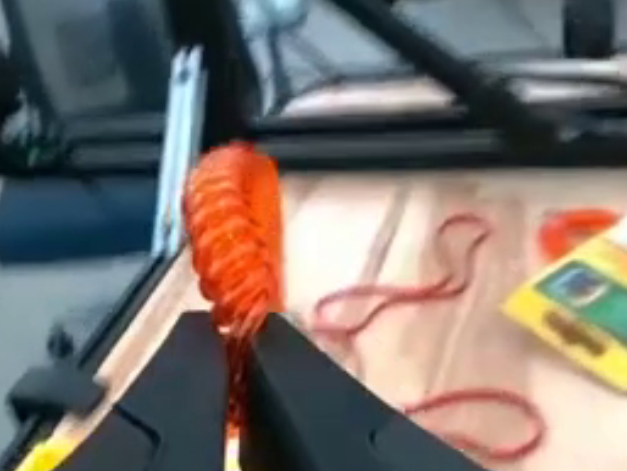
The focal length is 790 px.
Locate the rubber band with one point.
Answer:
(230, 235)

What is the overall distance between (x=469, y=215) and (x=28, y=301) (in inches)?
68.40

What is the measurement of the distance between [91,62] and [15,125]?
995 mm

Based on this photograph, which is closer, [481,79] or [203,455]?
[203,455]

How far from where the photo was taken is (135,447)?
2.57 inches

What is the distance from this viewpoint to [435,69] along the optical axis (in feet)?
1.779

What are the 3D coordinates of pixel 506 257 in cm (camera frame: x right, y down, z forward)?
(10.7, 1.2, 48.8)

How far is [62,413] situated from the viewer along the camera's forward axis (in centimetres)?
42.4

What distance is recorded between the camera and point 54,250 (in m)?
1.289

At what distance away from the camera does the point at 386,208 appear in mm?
554

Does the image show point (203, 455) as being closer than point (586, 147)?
Yes

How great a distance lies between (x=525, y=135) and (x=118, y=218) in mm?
855

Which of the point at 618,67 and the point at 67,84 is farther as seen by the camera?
the point at 67,84

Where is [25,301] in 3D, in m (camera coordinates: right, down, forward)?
(-0.772, 0.179, 2.032)

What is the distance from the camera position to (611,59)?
672 millimetres

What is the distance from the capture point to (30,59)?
5.185 ft

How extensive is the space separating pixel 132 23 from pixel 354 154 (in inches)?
46.14

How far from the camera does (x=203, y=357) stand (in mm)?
87
